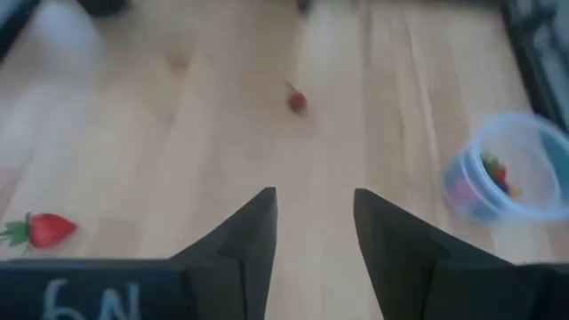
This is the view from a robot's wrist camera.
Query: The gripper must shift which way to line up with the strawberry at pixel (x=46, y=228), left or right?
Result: Looks like left.
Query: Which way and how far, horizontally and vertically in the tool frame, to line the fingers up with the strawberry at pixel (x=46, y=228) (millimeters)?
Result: The gripper should go 227 mm to the left and 97 mm down.
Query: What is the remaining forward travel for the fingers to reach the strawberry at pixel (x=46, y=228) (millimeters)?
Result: Estimated 128 mm.
